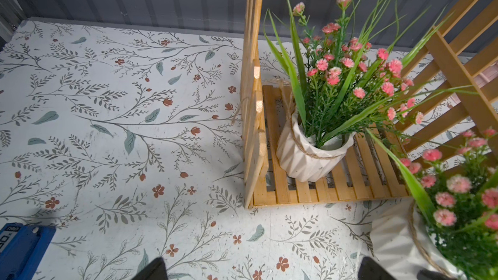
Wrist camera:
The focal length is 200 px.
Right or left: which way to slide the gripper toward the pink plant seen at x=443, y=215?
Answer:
right
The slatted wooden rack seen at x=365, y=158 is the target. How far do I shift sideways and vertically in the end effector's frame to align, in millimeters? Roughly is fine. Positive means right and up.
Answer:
176, -66
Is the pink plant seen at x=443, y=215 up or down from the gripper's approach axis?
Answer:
down
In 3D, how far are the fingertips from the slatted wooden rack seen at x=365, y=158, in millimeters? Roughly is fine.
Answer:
297
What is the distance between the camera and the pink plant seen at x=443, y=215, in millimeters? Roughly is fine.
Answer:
162
